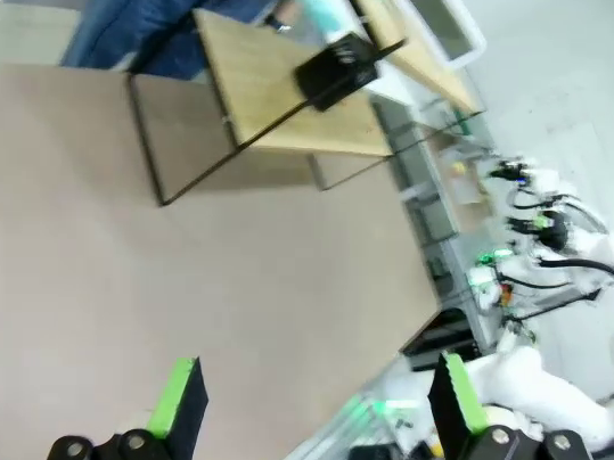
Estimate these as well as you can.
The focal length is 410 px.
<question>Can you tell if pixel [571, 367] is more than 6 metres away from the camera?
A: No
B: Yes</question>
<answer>A</answer>
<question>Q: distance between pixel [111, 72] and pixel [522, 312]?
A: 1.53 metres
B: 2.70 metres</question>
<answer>B</answer>
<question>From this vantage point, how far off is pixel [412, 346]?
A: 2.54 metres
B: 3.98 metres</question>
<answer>A</answer>
